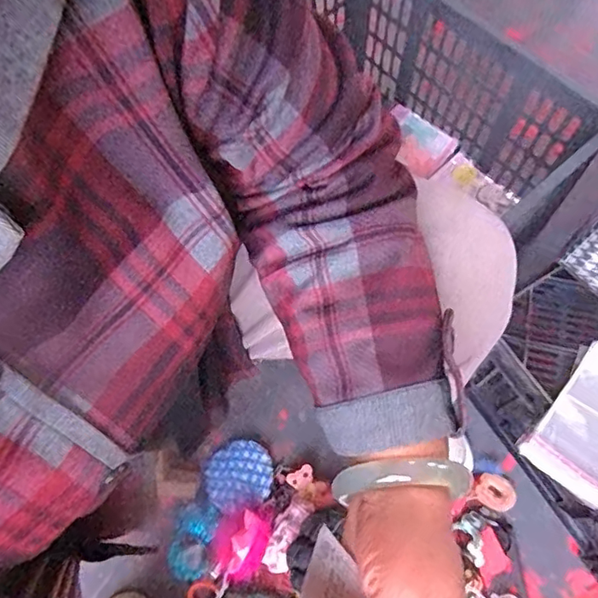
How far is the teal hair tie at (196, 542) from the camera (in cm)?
70.4
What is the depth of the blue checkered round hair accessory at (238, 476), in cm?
74.5
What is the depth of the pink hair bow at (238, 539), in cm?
67.1
